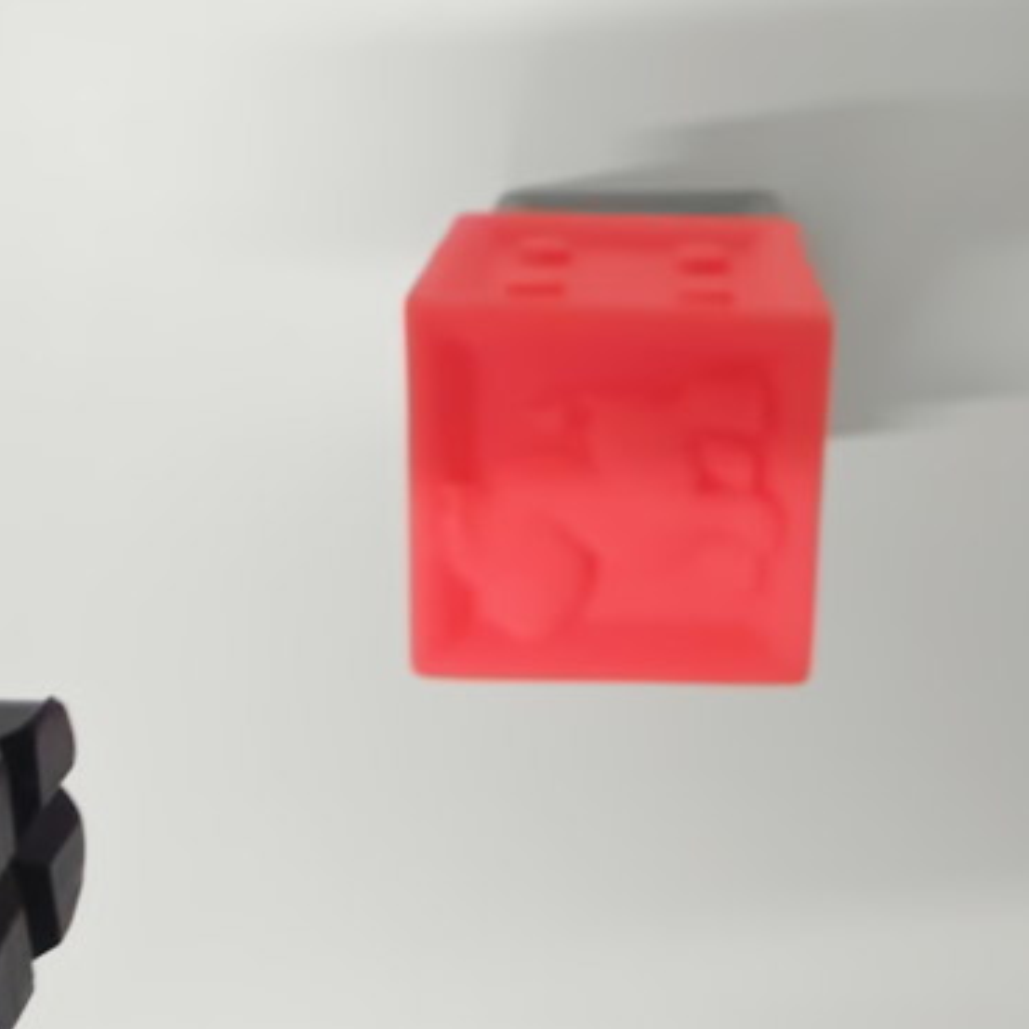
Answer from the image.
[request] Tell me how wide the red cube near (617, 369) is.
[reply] around 2.1 inches
